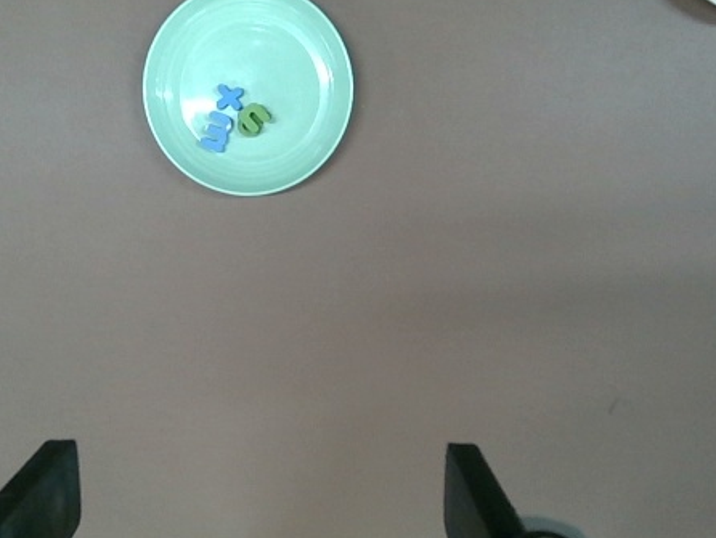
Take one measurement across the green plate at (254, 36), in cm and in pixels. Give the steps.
Real size: about 19.9 cm
Edges: (143, 88), (352, 88)
Size in pixels = 352 - 143 = 209 px
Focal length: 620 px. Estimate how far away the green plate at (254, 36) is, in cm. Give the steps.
Distance from the camera = focal length * real size / size in pixels = 620 * 19.9 / 209 = 59.0 cm
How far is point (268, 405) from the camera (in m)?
0.659
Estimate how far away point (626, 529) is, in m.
0.670
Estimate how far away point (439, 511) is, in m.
0.672
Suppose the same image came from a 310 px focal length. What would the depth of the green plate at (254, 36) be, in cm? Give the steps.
Distance from the camera = focal length * real size / size in pixels = 310 * 19.9 / 209 = 29.5 cm
